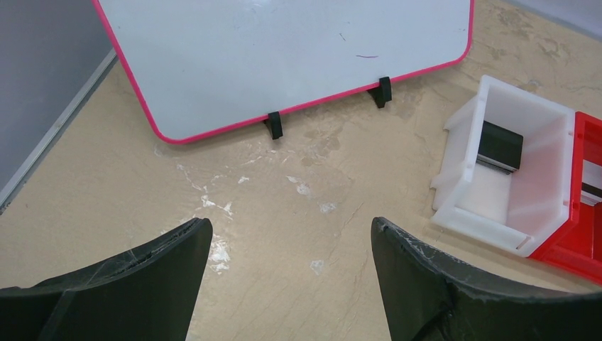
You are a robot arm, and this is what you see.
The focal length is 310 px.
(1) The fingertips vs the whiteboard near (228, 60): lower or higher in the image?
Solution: Lower
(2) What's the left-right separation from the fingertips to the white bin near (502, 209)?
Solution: 26.5cm to the right
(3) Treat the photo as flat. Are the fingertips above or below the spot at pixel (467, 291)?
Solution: Above
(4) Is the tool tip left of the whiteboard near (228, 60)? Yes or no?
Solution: No
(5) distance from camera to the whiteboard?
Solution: 32.7cm
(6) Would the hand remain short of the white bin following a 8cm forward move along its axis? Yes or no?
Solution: Yes
